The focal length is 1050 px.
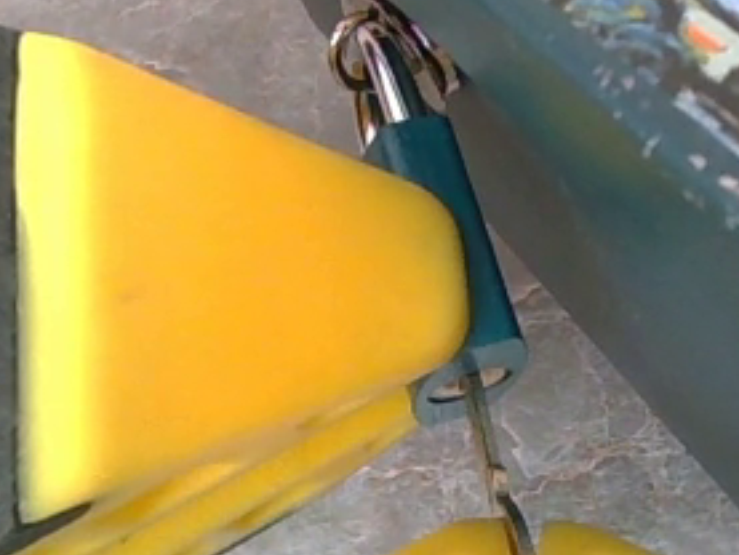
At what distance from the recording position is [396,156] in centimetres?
10.4

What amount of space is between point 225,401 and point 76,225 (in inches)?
0.64

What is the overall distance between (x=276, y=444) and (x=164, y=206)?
0.020 m

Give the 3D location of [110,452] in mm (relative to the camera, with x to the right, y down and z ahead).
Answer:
(-17, 11, 74)

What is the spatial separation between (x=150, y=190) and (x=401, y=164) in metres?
0.031

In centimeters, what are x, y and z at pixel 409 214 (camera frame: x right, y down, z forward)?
(0.4, -0.6, 9.1)

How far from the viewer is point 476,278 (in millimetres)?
95

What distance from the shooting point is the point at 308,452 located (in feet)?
0.350

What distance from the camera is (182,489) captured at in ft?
0.277

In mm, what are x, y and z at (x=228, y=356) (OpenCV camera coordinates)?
(-10, 6, 80)

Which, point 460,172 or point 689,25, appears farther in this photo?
point 460,172

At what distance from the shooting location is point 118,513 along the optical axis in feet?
0.263

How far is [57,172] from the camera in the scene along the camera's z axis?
7.8 cm

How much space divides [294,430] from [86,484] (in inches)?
0.65

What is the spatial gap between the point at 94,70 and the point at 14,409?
25mm

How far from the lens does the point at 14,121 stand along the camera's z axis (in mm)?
79

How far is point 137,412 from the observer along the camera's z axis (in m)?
0.075

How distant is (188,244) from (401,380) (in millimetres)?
22

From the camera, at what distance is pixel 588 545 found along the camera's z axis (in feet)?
0.282
